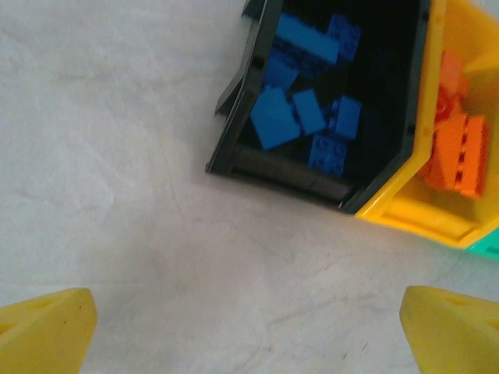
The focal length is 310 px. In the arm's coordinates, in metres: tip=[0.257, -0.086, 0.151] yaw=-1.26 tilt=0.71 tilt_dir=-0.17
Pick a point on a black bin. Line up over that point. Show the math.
Black bin: at (382, 75)
Spot straight below the gripper: (175, 267)
Offset right in the picture ≈ 0.141 m
Offset up in the picture ≈ 0.141 m
Picture right, in the arm's axes = (cos(yaw), sin(yaw)) = (cos(-1.26), sin(-1.26)) = (0.306, -0.952)
Picture up, in the arm's axes = (-sin(yaw), cos(yaw)) = (0.952, 0.306)
Move = offset right × picture right + offset up × picture up = 0.141 × (0.306, -0.952) + 0.141 × (0.952, 0.306) = (0.177, -0.091) m
Target = tip + move = (0.257, -0.086) + (0.177, -0.091) = (0.434, -0.177) m
Distance to move = √(0.177² + (-0.091)²) = 0.199 m
Lined up to begin with (within 0.02 m)? 0.199 ≥ 0.02, so no
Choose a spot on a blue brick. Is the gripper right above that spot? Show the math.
Blue brick: at (276, 126)
Spot straight below the gripper: (175, 267)
Offset right in the picture ≈ 0.059 m
Offset up in the picture ≈ 0.096 m
Picture right, in the arm's axes = (cos(yaw), sin(yaw)) = (cos(-1.26), sin(-1.26)) = (0.306, -0.952)
Picture up, in the arm's axes = (-sin(yaw), cos(yaw)) = (0.952, 0.306)
Move = offset right × picture right + offset up × picture up = 0.059 × (0.306, -0.952) + 0.096 × (0.952, 0.306) = (0.109, -0.027) m
Target = tip + move = (0.257, -0.086) + (0.109, -0.027) = (0.366, -0.113) m
Distance to move = √(0.109² + (-0.027)²) = 0.112 m
Lined up (within 0.02 m)? 0.112 ≥ 0.02, so no
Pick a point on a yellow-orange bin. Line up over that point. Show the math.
Yellow-orange bin: at (454, 220)
Spot straight below the gripper: (175, 267)
Offset right in the picture ≈ 0.213 m
Offset up in the picture ≈ 0.033 m
Picture right, in the arm's axes = (cos(yaw), sin(yaw)) = (cos(-1.26), sin(-1.26)) = (0.306, -0.952)
Picture up, in the arm's axes = (-sin(yaw), cos(yaw)) = (0.952, 0.306)
Move = offset right × picture right + offset up × picture up = 0.213 × (0.306, -0.952) + 0.033 × (0.952, 0.306) = (0.097, -0.193) m
Target = tip + move = (0.257, -0.086) + (0.097, -0.193) = (0.354, -0.279) m
Distance to move = √(0.097² + (-0.193)²) = 0.216 m
Lined up to begin with (within 0.02 m)? 0.216 ≥ 0.02, so no
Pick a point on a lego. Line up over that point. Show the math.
Lego: at (328, 152)
Spot straight below the gripper: (175, 267)
Offset right in the picture ≈ 0.112 m
Offset up in the picture ≈ 0.086 m
Picture right, in the arm's axes = (cos(yaw), sin(yaw)) = (cos(-1.26), sin(-1.26)) = (0.306, -0.952)
Picture up, in the arm's axes = (-sin(yaw), cos(yaw)) = (0.952, 0.306)
Move = offset right × picture right + offset up × picture up = 0.112 × (0.306, -0.952) + 0.086 × (0.952, 0.306) = (0.116, -0.080) m
Target = tip + move = (0.257, -0.086) + (0.116, -0.080) = (0.373, -0.166) m
Distance to move = √(0.116² + (-0.080)²) = 0.141 m
Lined up to begin with (within 0.02 m)? 0.141 ≥ 0.02, so no
